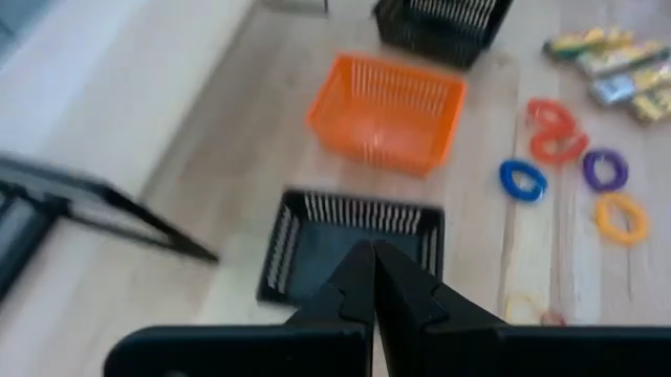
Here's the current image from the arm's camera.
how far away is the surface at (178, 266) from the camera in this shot around 36.6 centimeters
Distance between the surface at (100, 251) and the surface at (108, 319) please around 7.9 centimeters
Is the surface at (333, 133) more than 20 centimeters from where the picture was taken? yes
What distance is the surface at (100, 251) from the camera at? around 38.0 centimeters
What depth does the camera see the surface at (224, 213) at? around 39.0 centimeters
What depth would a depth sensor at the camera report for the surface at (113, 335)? around 34.0 centimeters
